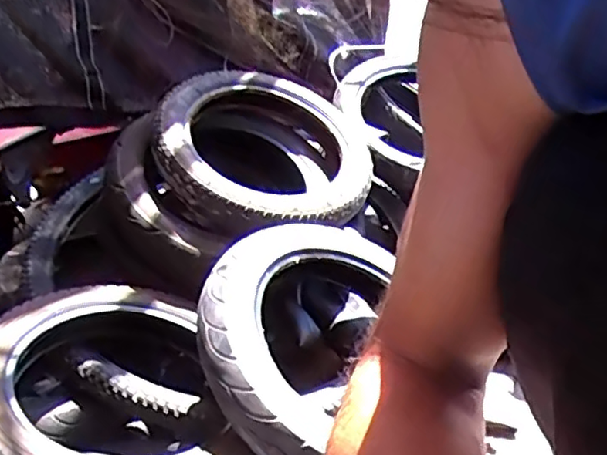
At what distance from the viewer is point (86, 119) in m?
1.150

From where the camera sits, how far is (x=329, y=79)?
4.798 ft

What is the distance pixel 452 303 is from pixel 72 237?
2.869 feet

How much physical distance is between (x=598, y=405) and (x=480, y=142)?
0.128m

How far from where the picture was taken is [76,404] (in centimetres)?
79.2

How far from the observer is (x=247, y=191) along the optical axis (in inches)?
35.62

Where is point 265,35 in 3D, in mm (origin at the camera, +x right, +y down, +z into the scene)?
(-84, -423, 1356)

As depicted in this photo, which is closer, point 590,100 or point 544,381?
point 590,100

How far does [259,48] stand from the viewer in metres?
1.354

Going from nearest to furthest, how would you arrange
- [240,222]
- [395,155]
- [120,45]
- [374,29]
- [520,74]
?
[520,74], [240,222], [395,155], [120,45], [374,29]

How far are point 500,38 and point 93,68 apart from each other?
3.399ft

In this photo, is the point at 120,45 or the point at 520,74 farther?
the point at 120,45

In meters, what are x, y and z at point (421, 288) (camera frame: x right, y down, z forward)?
(0.068, 0.035, 0.357)

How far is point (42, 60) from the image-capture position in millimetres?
1084

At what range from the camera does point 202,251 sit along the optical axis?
0.879m

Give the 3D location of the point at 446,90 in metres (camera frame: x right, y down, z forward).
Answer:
(0.069, -0.066, 0.300)

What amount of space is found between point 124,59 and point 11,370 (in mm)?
729

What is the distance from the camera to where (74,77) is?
111.9 cm

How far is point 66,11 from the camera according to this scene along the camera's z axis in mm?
1093

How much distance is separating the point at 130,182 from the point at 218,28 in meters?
0.514

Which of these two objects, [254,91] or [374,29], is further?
[374,29]

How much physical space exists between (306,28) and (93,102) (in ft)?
1.691

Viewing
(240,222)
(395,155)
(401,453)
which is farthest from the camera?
(395,155)
